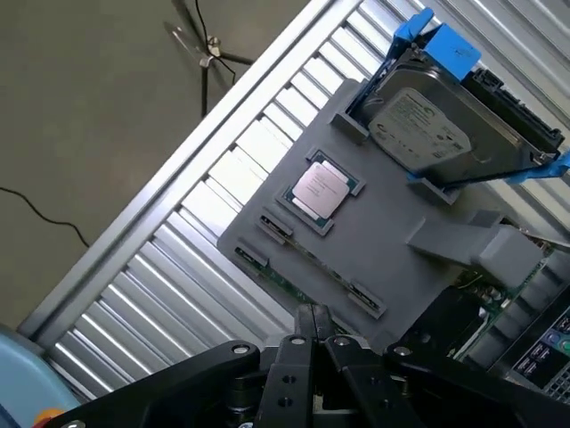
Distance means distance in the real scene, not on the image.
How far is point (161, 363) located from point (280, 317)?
5.00 inches

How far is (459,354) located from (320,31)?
0.312 m

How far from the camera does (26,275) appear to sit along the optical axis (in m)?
1.242

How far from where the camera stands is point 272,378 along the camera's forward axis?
0.281ft

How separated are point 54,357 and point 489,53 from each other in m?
0.526

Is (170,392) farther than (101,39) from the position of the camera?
No

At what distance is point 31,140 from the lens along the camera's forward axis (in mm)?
1233

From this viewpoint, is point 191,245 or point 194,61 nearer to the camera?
point 191,245

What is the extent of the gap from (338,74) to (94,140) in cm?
114.7

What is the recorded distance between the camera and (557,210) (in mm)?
348

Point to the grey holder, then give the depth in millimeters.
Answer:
[392, 237], 336 millimeters

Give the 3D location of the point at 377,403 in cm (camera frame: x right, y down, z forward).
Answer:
(2.0, 4.0, 7.5)

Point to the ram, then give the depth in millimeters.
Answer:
(289, 283), 331 millimeters

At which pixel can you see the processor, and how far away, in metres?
(320,190), 0.319 metres

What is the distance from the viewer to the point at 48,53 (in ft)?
4.022

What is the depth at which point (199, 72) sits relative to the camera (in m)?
1.209

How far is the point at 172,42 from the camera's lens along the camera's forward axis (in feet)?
3.969

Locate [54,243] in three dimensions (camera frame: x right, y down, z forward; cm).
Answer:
(-81.7, 9.1, 123.6)

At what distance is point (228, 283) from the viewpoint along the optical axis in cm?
34.6

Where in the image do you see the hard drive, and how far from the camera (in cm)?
(419, 125), 24.1 cm

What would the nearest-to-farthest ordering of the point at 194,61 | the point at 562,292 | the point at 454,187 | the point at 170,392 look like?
1. the point at 170,392
2. the point at 454,187
3. the point at 562,292
4. the point at 194,61
